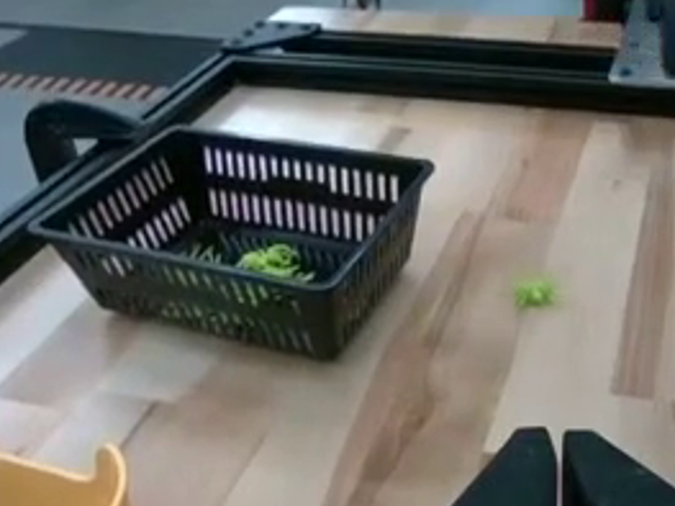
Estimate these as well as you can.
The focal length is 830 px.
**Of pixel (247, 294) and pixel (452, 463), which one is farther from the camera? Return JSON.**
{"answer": "pixel (247, 294)"}

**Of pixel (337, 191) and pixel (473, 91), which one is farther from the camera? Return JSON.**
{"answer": "pixel (473, 91)"}

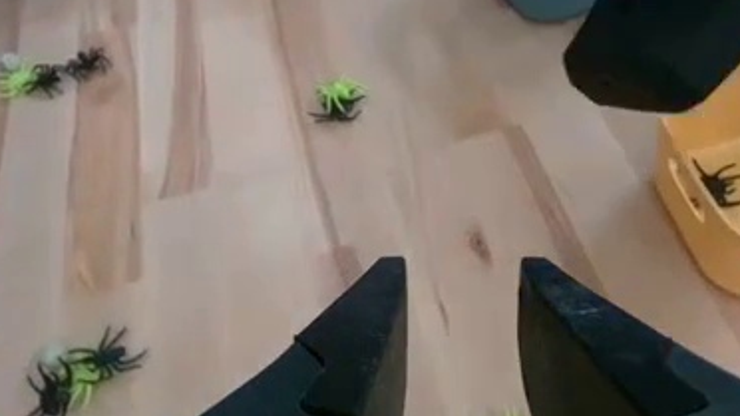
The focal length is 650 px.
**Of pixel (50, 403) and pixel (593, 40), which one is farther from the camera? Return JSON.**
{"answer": "pixel (50, 403)"}

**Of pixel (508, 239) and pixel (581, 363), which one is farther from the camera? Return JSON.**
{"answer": "pixel (508, 239)"}

